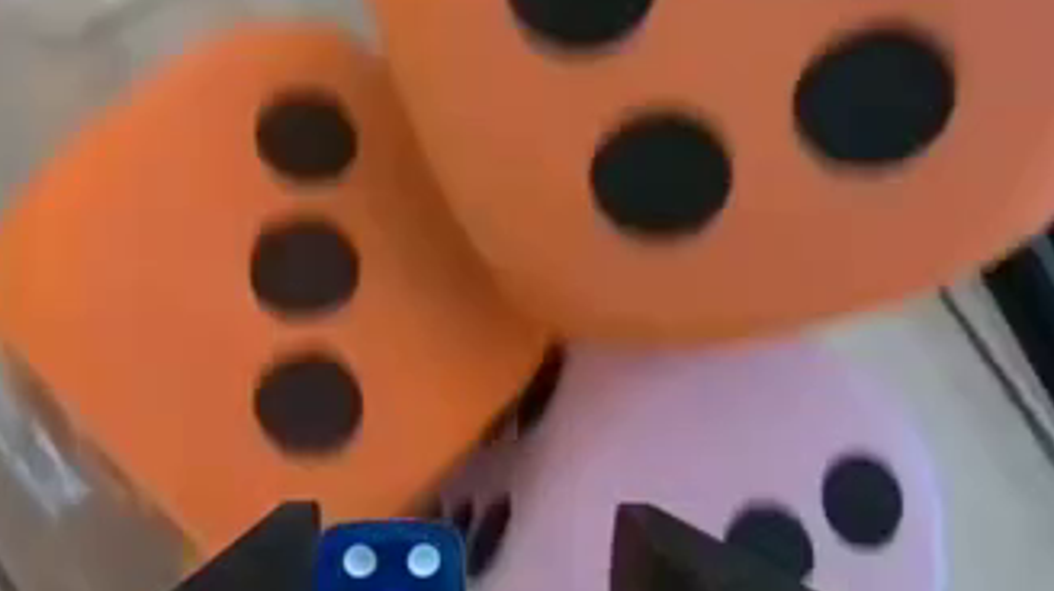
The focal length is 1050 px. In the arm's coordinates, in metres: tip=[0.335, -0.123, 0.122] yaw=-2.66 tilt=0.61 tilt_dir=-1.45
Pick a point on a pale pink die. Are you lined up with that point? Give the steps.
Pale pink die: at (714, 435)
Where the gripper would land if lowered vertically: (289, 568)
Gap right in the image ≈ 0.049 m
Gap up in the image ≈ 0.018 m
Image right, in the arm's axes = (cos(yaw), sin(yaw)) = (cos(-2.66), sin(-2.66)) = (-0.886, -0.463)
Image up, in the arm's axes = (-sin(yaw), cos(yaw)) = (0.463, -0.886)
Move = gap right × image right + gap up × image up = 0.049 × (-0.886, -0.463) + 0.018 × (0.463, -0.886) = (-0.035, -0.039) m
Target = tip + move = (0.335, -0.123) + (-0.035, -0.039) = (0.300, -0.162) m
Distance to move = √((-0.035)² + (-0.039)²) = 0.052 m
Lined up (within 0.02 m)? 0.052 ≥ 0.02, so no
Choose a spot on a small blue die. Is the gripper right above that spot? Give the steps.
Small blue die: at (393, 563)
Where the gripper would land if lowered vertically: (289, 568)
Gap right in the image ≈ -0.012 m (as if seen from straight overhead; perspective puts the point's pixel right of the landing spot)
Gap up in the image ≈ -0.002 m
Image right, in the arm's axes = (cos(yaw), sin(yaw)) = (cos(-2.66), sin(-2.66)) = (-0.886, -0.463)
Image up, in the arm's axes = (-sin(yaw), cos(yaw)) = (0.463, -0.886)
Move = gap right × image right + gap up × image up = -0.012 × (-0.886, -0.463) + (-0.002) × (0.463, -0.886) = (0.010, 0.007) m
Target = tip + move = (0.335, -0.123) + (0.010, 0.007) = (0.345, -0.116) m
Distance to move = √(0.010² + 0.007²) = 0.012 m
Lined up (within 0.02 m)? 0.012 < 0.02, so yes
